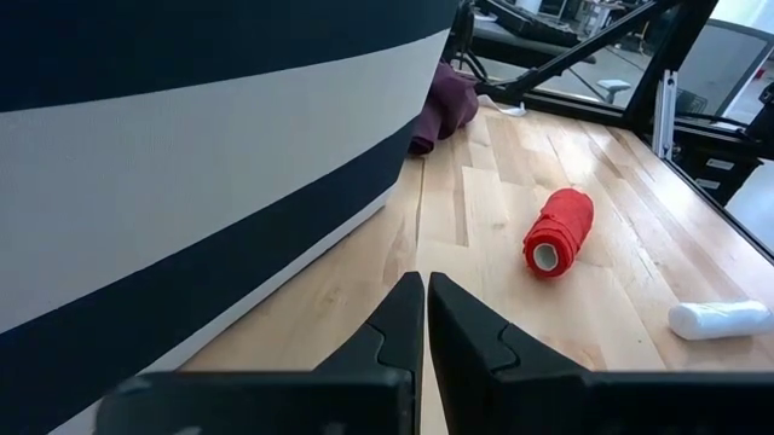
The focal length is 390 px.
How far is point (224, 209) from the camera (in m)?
0.158
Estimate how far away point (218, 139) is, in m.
0.134
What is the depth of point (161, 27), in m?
0.097
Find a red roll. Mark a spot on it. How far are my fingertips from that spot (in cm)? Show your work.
Where the fingertips would meet: at (426, 289), depth ≈ 11.0 cm
Red roll: at (560, 230), depth ≈ 30.7 cm
Ahead = object depth - fingertip depth = 30.7 - 11.0 = 19.7 cm
Right of the fingertips ≈ 12.4 cm
Down from the fingertips ≈ -1.2 cm
Distance = sqrt(ahead^2 + right^2 + down^2) = sqrt(19.7^2 + 12.4^2 + (-1.2)^2) = 23.3 cm
